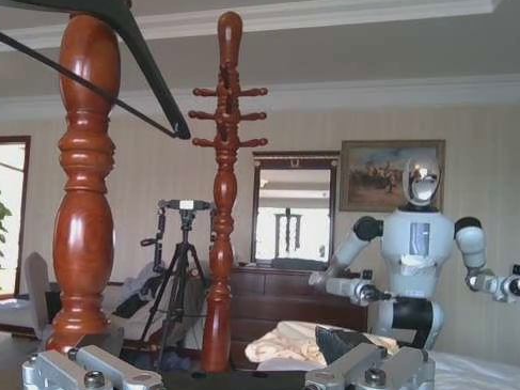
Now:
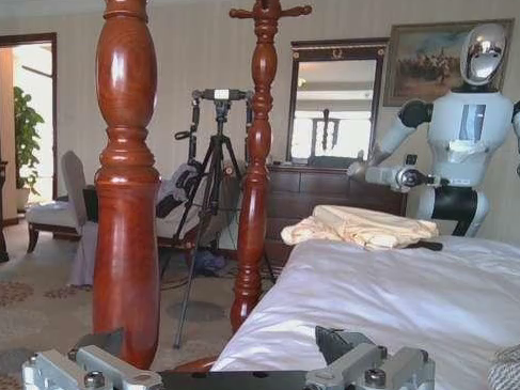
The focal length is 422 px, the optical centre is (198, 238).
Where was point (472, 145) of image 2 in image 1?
[422, 260]
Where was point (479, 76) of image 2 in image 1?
[421, 198]
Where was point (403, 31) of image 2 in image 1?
[352, 146]
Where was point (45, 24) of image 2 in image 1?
[20, 127]
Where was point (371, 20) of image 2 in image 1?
[323, 136]
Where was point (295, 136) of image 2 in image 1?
[259, 232]
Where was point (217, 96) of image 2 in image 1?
[182, 206]
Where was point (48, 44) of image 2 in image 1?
[22, 145]
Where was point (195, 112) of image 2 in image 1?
[161, 220]
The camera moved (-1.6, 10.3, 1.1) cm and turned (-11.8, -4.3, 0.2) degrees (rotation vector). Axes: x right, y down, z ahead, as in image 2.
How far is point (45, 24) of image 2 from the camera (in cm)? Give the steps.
Same point in image 1: (20, 127)
Lens distortion: small
Corrected for the turn = (20, 127) rotated by (11.8, 4.3, -0.2) degrees = (43, 33)
Parallax in y = 33 − 24 = 9 px, too small to triangulate
Depth ≈ 422.1 cm
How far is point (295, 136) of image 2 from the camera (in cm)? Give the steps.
Same point in image 1: (259, 232)
Lens distortion: small
Corrected for the turn = (259, 232) rotated by (11.8, 4.3, -0.2) degrees = (294, 143)
Parallax in y = 143 − 136 = 7 px, too small to triangulate
Depth ≈ 355.6 cm
